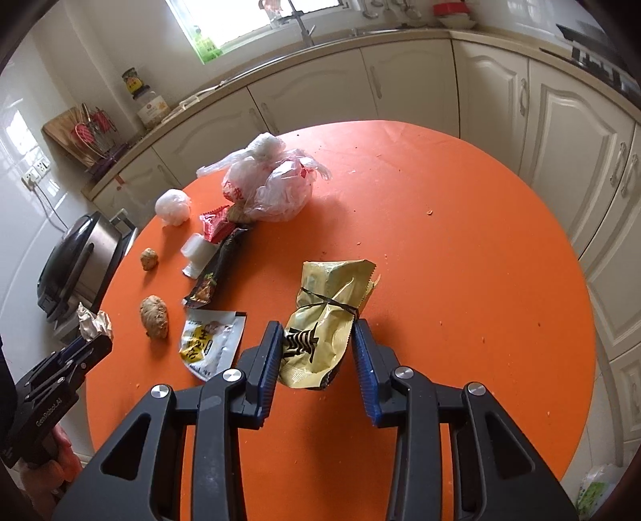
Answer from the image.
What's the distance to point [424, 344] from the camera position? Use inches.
The camera is 5.0 in from point [424, 344].
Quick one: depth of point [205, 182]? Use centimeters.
35.8 cm.
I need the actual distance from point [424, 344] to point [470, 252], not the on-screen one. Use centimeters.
I'd say 7.4 cm.
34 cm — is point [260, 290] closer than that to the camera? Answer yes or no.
Yes
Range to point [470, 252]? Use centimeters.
That's 14.8 cm.
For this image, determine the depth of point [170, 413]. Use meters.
It's 0.057 m away.
